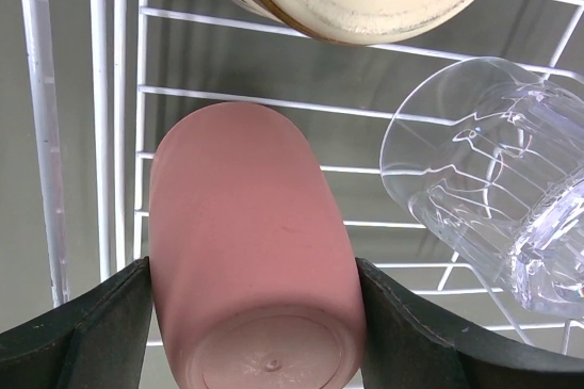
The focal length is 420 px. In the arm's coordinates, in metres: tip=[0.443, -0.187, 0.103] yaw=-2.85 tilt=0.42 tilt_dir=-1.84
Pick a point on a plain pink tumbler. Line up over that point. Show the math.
Plain pink tumbler: pixel (258, 290)
Going straight down, the gripper lands at: (251, 269)
Offset right in the image ≈ -0.007 m
Offset up in the image ≈ 0.025 m (as if seen from straight overhead; perspective puts the point's pixel below the landing spot)
Image right, in the arm's axes = (cos(yaw), sin(yaw)) = (cos(-2.85), sin(-2.85)) = (-0.958, -0.287)
Image up, in the arm's axes = (-sin(yaw), cos(yaw)) = (0.287, -0.958)
Move = offset right · image right + offset up · image up = -0.007 · (-0.958, -0.287) + 0.025 · (0.287, -0.958) = (0.014, -0.022) m
Target = tip + move = (0.443, -0.187) + (0.014, -0.022) = (0.457, -0.209) m
Distance to move = √(0.014² + (-0.022)²) = 0.026 m
Lined up to begin with (within 0.02 m)? 0.026 ≥ 0.02, so no
